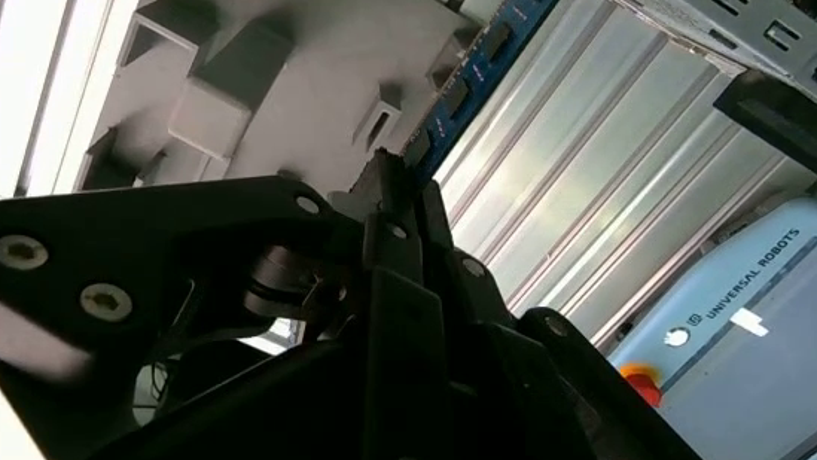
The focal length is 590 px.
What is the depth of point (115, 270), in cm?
7.9
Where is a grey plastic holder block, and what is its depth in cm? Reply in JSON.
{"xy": [177, 21], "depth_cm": 32.4}
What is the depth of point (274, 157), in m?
0.389
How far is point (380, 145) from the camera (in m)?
0.381
